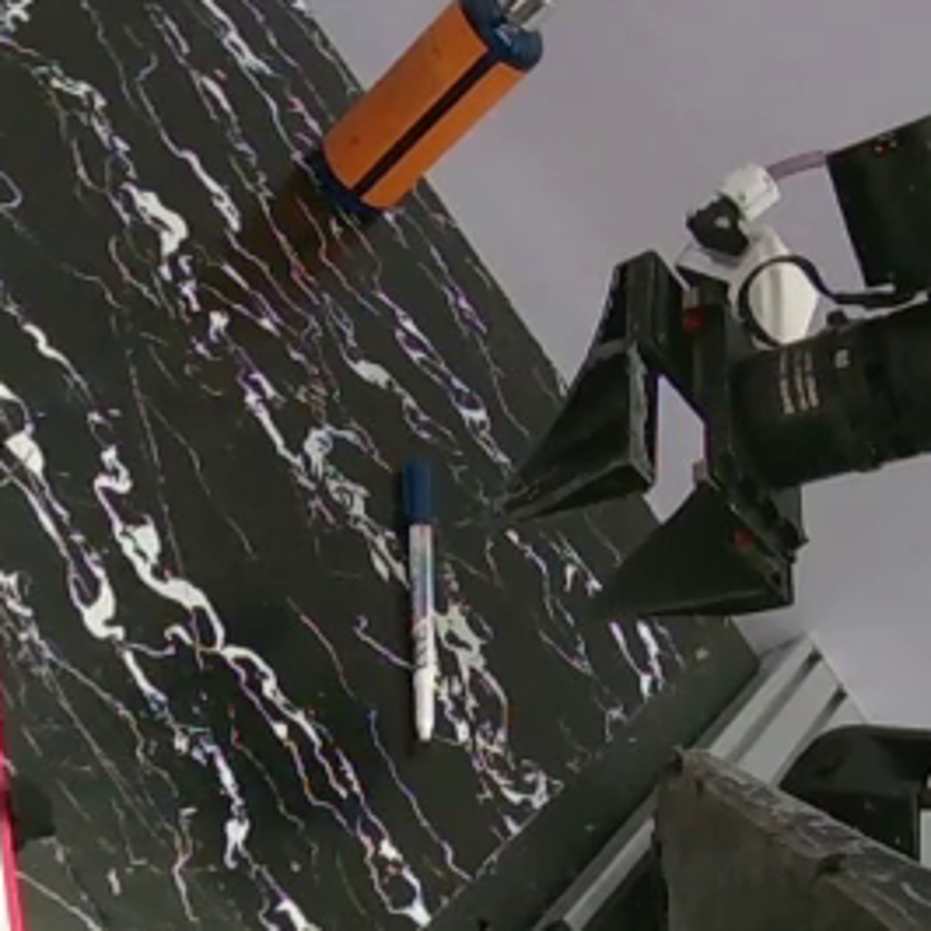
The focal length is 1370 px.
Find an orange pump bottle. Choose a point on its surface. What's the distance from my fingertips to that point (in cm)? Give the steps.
Where the fingertips would meet: at (250, 774), depth ≈ 14.9 cm
Orange pump bottle: at (477, 50), depth ≈ 71.4 cm
Forward = object depth - fingertip depth = 71.4 - 14.9 = 56.5 cm
Right of the fingertips ≈ 11.2 cm
Down from the fingertips ≈ -30.6 cm
Straight-line distance = √(forward² + right² + down²) = √(56.5² + 11.2² + (-30.6)²) = 65.2 cm
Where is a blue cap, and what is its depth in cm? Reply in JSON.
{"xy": [414, 470], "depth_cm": 71.0}
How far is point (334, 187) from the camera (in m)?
0.802
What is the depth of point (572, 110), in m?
0.879
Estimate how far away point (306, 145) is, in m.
0.807
